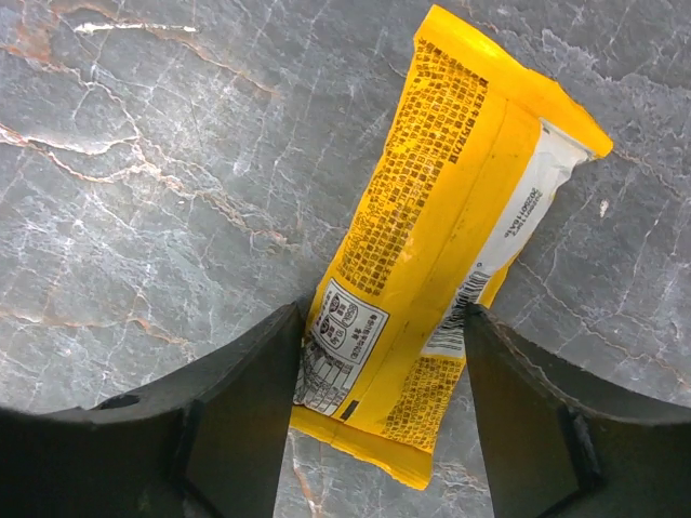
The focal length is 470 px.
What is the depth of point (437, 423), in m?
0.15
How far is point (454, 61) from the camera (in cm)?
12.2
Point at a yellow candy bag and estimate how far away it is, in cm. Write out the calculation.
Pixel: (491, 135)
Edge pixels: (322, 440), (525, 70)
Apparent span = √((525 − 322)² + (440 − 70)²) = 422 px
Actual span ≈ 12.0 cm
Depth = focal length × actual span / apparent span = 470 × 12.0 / 422 = 13.4 cm
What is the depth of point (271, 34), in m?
0.14
